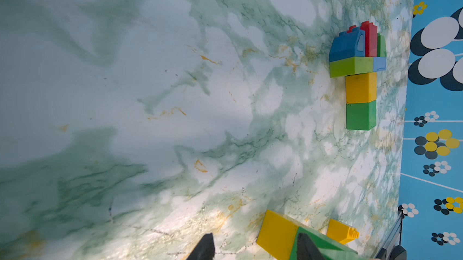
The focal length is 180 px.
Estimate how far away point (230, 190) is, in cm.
15.3
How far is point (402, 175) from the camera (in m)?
0.624
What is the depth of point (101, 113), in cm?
9.6
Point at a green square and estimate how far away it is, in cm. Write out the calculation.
Position in the image: (361, 112)
Opposite edges: (361, 103), (361, 129)
Size in pixels = 129 - 103 = 26 px
Physical size: about 3.7 cm
Distance from the camera = focal length * physical size / size in pixels = 180 * 3.7 / 26 = 25.6 cm
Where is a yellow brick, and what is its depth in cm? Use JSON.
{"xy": [361, 84], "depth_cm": 26.0}
